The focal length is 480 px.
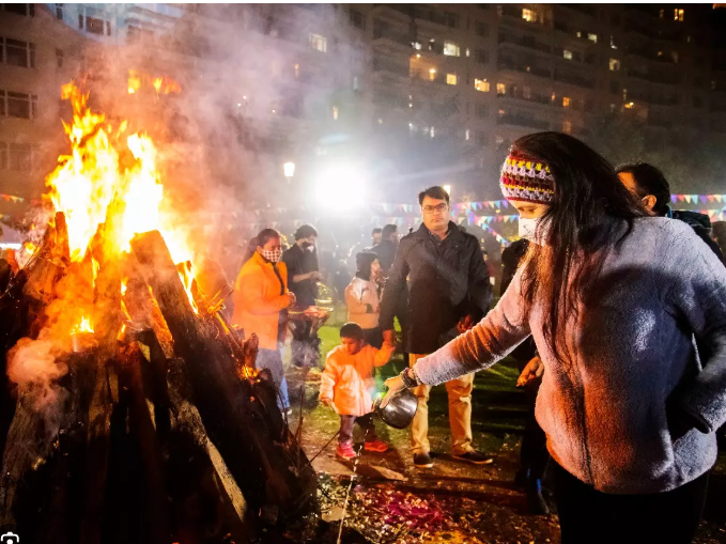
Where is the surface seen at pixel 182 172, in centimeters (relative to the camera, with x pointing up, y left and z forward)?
(740, 1346, 3550)

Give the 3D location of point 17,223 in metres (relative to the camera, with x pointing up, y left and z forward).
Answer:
(1.56, 11.18, 15.39)

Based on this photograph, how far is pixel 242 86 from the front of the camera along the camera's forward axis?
122 feet

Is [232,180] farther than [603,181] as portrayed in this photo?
Yes

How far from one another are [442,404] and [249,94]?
36.7 m

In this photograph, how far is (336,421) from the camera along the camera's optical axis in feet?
22.9

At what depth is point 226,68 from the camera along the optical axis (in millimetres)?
36813

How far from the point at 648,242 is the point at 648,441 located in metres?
0.79

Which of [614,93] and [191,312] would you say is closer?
[191,312]

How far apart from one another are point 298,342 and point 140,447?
701 cm

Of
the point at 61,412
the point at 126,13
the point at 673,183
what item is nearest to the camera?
the point at 61,412

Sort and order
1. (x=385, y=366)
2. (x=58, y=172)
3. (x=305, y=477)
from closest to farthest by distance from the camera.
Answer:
1. (x=305, y=477)
2. (x=58, y=172)
3. (x=385, y=366)

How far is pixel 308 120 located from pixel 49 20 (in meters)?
19.4

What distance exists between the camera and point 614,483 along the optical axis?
199cm

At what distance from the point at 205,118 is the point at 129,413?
1409 inches

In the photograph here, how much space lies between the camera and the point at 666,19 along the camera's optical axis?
71.2 metres

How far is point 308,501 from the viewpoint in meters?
3.86

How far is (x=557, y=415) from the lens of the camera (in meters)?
2.17

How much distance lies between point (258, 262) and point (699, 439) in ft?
18.0

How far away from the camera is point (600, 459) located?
2004 millimetres

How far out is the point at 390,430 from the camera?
21.6 ft

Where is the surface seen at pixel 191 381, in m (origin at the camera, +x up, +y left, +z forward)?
(-0.85, 1.33, 3.70)

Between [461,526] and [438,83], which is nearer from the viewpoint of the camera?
[461,526]
